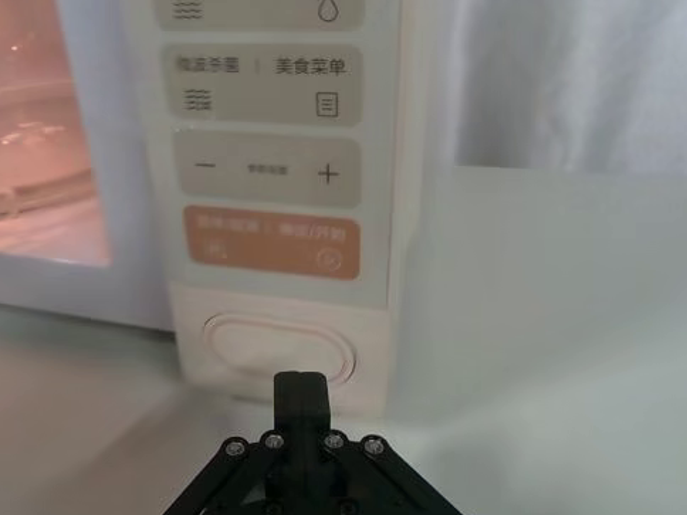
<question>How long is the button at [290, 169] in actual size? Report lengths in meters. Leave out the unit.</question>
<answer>0.058</answer>
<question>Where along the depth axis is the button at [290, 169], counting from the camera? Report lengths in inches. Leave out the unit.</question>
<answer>6.7</answer>
